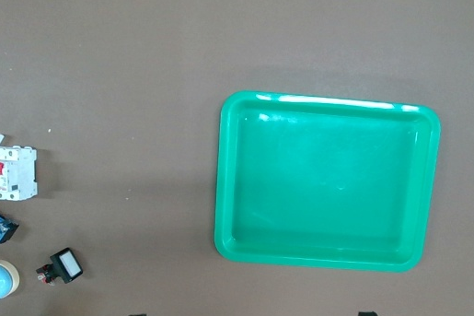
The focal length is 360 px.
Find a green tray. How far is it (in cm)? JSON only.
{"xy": [326, 178], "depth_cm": 57.3}
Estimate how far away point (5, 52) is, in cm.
53.5
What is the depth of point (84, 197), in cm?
57.2
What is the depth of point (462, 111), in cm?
55.8
